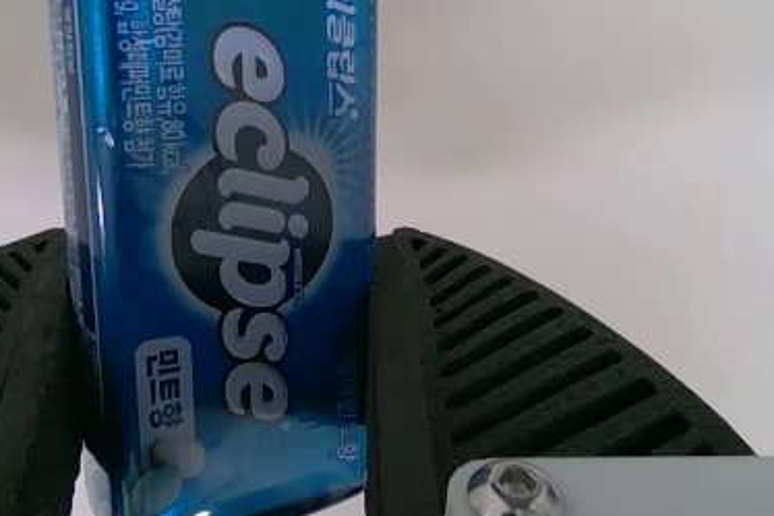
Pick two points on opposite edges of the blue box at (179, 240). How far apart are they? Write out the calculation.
Actual size ≈ 3.7 cm
Opposite edges: (69, 240), (373, 240)
Size in the image = 373 - 69 = 304 px
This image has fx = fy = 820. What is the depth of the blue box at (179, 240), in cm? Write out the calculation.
Distance from the camera = focal length · actual size / size in the image = 820 · 3.7 / 304 = 10.0 cm
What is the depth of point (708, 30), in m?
0.196
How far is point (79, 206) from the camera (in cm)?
9.3
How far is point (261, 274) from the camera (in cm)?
9.8
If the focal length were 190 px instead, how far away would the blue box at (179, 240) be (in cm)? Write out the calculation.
Distance from the camera = focal length · actual size / size in the image = 190 · 3.7 / 304 = 2.3 cm
